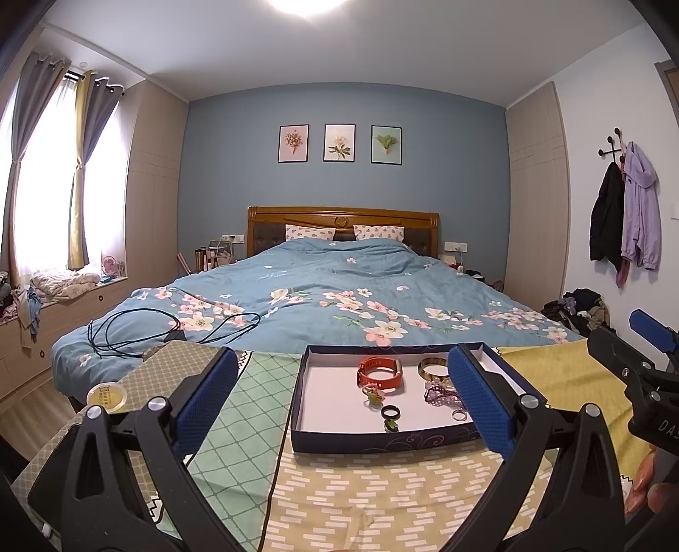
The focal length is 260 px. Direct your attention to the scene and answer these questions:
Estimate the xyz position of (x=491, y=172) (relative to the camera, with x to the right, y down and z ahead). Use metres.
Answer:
(1.568, -1.065, 2.279)

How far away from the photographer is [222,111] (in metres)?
2.27

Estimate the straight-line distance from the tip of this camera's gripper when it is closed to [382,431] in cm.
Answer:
18.3

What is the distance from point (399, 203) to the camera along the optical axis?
7.844 feet

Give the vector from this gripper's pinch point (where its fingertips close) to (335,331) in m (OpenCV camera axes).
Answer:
(-0.016, 0.107, 0.495)

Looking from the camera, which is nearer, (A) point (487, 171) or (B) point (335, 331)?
(B) point (335, 331)

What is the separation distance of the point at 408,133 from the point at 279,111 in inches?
52.12

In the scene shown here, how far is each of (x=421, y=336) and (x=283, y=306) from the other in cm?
41.9

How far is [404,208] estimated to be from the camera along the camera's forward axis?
7.867 ft

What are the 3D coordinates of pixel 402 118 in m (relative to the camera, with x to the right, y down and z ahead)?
(0.594, -1.549, 2.234)

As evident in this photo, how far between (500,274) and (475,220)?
2.220ft

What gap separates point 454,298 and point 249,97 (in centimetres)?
277.0

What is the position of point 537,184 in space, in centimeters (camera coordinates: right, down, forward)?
(179.9, -81.9, 182.0)

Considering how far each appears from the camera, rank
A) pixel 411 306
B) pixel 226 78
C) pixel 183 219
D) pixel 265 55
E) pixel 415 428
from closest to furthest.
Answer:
pixel 415 428, pixel 411 306, pixel 265 55, pixel 226 78, pixel 183 219

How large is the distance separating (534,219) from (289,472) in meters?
2.62

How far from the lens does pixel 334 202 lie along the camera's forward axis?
2.41 m

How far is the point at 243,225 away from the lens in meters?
2.48

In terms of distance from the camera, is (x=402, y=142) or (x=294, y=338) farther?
(x=402, y=142)

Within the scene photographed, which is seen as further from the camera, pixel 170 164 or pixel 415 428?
pixel 170 164

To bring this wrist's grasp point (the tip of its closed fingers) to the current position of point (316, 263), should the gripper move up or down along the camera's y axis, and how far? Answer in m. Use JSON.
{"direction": "up", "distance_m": 0.099}

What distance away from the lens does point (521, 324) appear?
2.499 ft

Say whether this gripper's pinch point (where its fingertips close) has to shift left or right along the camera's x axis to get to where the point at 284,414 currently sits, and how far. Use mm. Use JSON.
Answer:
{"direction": "left", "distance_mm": 66}

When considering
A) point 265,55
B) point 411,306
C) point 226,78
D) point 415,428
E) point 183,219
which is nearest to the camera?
point 415,428

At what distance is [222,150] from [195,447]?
2.94 meters

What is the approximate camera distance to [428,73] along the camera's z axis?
1845mm

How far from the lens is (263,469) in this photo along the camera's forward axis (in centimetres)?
18.1

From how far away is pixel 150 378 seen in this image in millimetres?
276
